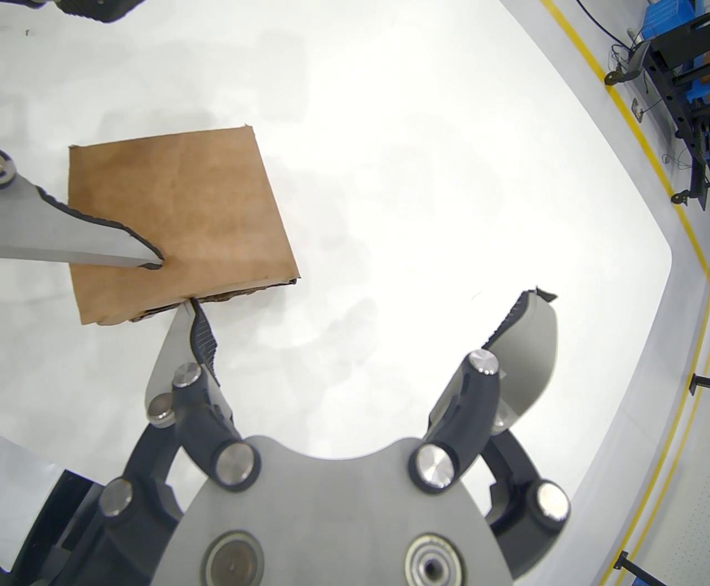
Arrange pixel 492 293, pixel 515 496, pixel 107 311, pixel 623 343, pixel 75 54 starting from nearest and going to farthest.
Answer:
pixel 515 496 → pixel 107 311 → pixel 75 54 → pixel 492 293 → pixel 623 343

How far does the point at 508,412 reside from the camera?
0.248ft

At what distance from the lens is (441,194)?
0.255 m

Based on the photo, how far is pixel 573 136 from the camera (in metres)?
0.302

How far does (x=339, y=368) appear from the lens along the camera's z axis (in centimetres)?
23.8

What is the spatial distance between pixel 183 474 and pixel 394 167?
1.030 ft

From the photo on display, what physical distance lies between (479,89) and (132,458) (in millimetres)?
375

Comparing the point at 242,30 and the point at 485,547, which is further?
the point at 242,30

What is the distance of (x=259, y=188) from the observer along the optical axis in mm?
118

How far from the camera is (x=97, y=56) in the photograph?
170mm

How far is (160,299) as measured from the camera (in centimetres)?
10.2

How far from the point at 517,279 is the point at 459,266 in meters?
0.084

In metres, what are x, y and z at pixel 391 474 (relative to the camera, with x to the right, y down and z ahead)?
(0.011, 0.041, 0.056)

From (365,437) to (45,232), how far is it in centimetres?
26.4

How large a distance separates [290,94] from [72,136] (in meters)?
0.158

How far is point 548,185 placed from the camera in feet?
0.968

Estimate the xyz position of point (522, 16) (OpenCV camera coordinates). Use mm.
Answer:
(849, -1239, 1072)

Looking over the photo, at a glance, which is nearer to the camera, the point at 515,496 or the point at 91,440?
the point at 515,496

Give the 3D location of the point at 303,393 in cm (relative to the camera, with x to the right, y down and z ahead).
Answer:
(-3.2, 9.4, 23.0)

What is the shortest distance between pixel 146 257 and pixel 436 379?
266 millimetres

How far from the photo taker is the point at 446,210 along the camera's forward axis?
10.15 inches

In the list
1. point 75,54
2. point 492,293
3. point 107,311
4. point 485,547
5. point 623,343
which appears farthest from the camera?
point 623,343
